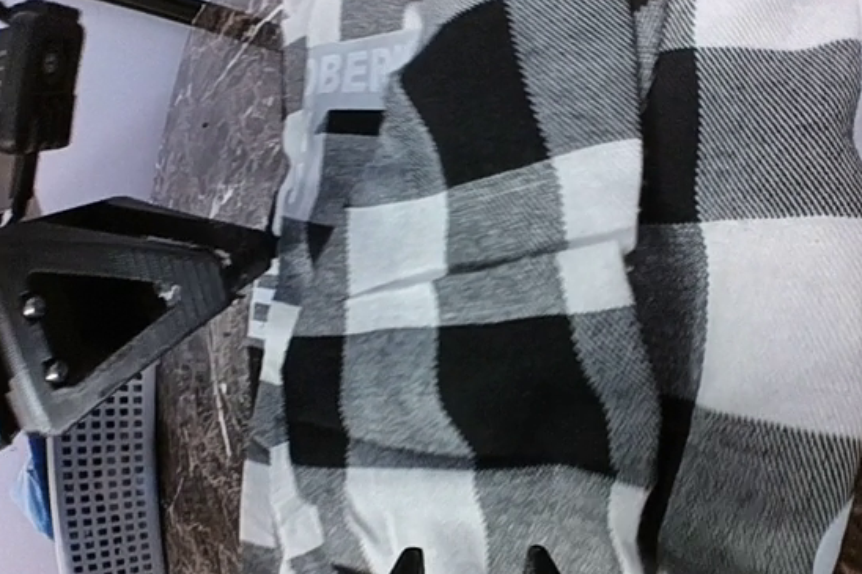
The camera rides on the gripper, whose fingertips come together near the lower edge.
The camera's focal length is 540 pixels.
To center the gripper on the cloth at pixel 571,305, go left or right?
right

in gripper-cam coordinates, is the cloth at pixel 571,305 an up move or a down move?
up

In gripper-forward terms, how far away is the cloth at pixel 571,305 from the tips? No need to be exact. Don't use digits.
three centimetres

